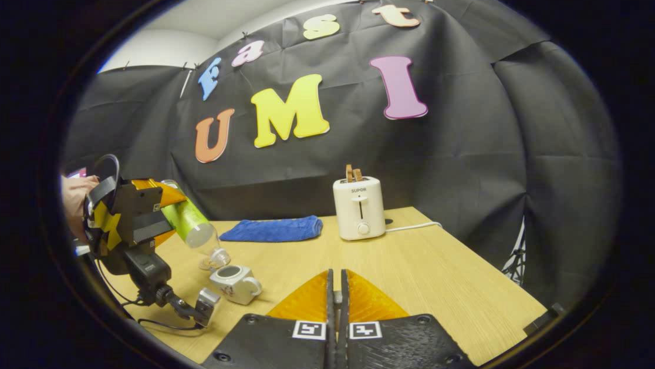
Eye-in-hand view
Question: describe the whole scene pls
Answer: A light wooden table stands in front of black fabric decorated with colorful cutout letters. On it are a white appliance with brown slices sticking out of the top, a folded blue cloth and a small white device. At the left a second black and orange gripper is by a clear and green bottle, and the camera's own gripper fingers are at the bottom.

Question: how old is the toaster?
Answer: Can't tell from a photo.

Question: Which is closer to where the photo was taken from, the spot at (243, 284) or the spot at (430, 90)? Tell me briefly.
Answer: The spot at (243, 284) is closest.

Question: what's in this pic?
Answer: A fisheye view from a gripper with orange fingers facing a wooden table that holds a white toaster, a folded blue cloth and a small white device, with colorful letters on a black backdrop behind.

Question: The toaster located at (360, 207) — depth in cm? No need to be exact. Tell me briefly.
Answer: 45 cm or so.

